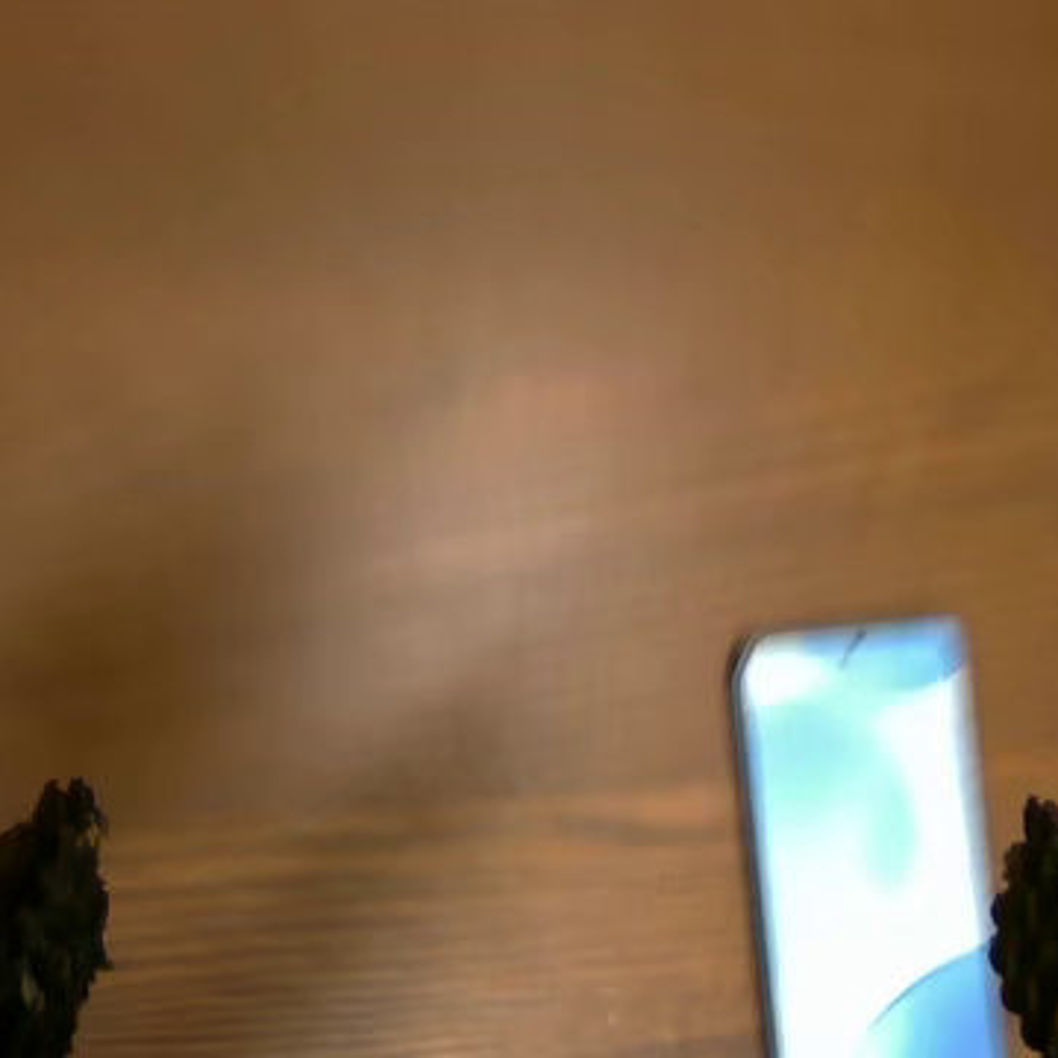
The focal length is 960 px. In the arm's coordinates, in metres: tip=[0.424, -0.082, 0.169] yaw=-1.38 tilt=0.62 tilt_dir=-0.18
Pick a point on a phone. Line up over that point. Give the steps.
Phone: at (850, 700)
Going straight down, the gripper lands at: (401, 724)
Error right in the image ≈ 0.136 m
Error up in the image ≈ 0.006 m
Image right, in the arm's axes = (cos(yaw), sin(yaw)) = (cos(-1.38), sin(-1.38)) = (0.190, -0.982)
Image up, in the arm's axes = (-sin(yaw), cos(yaw)) = (0.982, 0.190)
Move = error right × image right + error up × image up = 0.136 × (0.190, -0.982) + 0.006 × (0.982, 0.190) = (0.032, -0.132) m
New position = tip + move = (0.424, -0.082) + (0.032, -0.132) = (0.456, -0.214) m
Length of the move = √(0.032² + (-0.132)²) = 0.136 m
Lined up before moving (within 0.02 m)? 0.136 ≥ 0.02, so no
